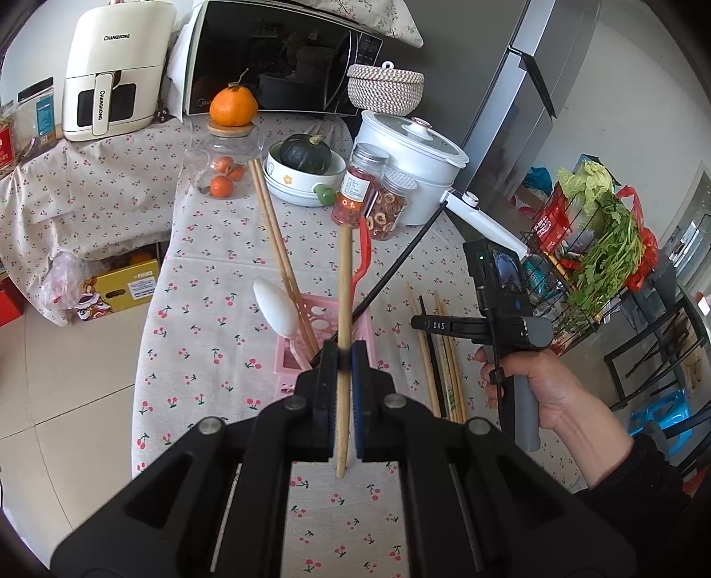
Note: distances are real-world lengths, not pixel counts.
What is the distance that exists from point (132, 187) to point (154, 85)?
0.730 ft

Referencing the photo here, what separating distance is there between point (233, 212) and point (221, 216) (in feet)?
0.075

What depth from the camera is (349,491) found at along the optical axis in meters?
0.201

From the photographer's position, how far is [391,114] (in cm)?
49.3

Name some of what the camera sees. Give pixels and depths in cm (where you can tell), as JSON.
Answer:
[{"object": "pink basket", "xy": [288, 353]}, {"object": "squash", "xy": [305, 153], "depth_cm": 43.4}, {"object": "wire rack", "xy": [590, 275]}, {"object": "white spoon", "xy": [274, 307], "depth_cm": 17.9}, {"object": "wooden chopstick", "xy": [344, 284], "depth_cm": 13.9}]

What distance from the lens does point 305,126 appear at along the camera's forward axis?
62.4 cm

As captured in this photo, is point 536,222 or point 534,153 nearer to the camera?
point 536,222

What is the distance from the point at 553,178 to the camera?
1936 millimetres

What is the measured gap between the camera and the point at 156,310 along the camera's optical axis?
267mm

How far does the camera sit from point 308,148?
43.6cm

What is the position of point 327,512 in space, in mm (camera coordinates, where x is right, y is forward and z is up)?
(-15, 181, -211)

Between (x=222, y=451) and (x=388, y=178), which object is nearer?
(x=222, y=451)

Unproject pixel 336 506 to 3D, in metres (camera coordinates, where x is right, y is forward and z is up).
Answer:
(-0.007, 0.187, -0.208)

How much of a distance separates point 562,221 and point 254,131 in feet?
2.135

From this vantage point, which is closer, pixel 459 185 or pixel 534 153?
pixel 459 185

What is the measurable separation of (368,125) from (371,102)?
8.2cm

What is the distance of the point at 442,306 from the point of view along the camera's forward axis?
16.58 inches

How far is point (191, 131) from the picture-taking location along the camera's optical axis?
1.451ft
